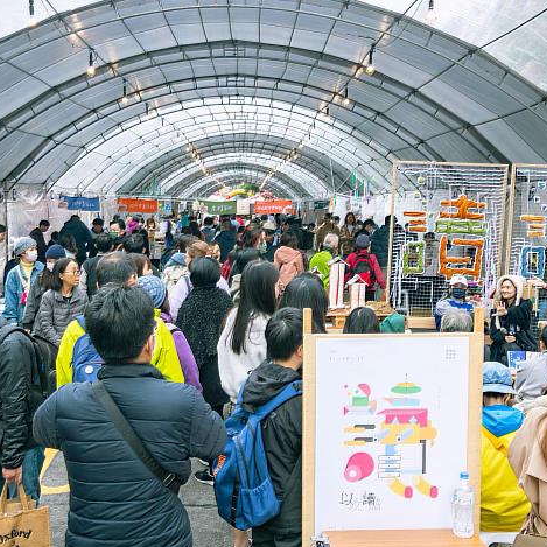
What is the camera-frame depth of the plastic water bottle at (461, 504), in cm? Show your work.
Edges: (463, 471), (463, 537)
Physical span across the line of sight ≈ 26.0 cm
Apparent span = 537 − 471 = 66 px
Focal length ≈ 670 px
Depth = focal length × physical span ÷ apparent span = 670 × 26.0 ÷ 66 = 263.9 cm
